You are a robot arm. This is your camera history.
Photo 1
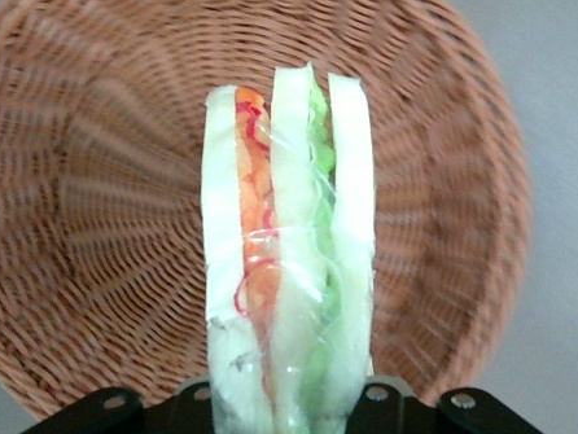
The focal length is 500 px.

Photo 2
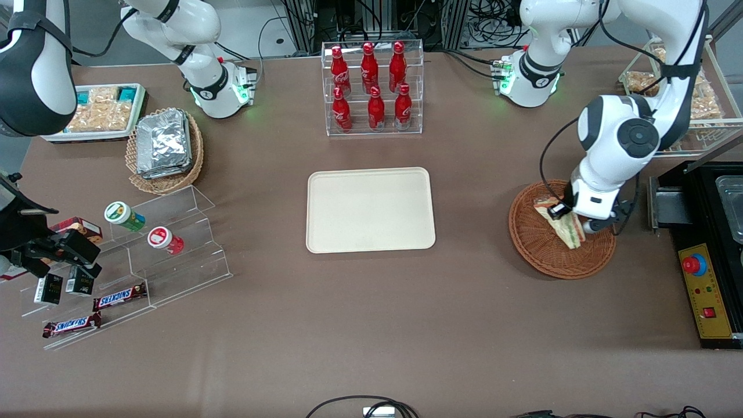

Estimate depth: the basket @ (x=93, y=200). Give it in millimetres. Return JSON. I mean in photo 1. {"answer_mm": 299}
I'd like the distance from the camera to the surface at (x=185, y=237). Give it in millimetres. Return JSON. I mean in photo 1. {"answer_mm": 296}
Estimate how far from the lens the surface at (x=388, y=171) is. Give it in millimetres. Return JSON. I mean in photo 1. {"answer_mm": 272}
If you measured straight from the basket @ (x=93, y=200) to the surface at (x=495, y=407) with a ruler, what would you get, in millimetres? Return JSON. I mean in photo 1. {"answer_mm": 253}
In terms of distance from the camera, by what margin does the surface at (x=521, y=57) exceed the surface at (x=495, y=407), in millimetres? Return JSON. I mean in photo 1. {"answer_mm": 160}
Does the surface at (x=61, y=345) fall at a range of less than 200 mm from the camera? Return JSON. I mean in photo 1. {"answer": false}
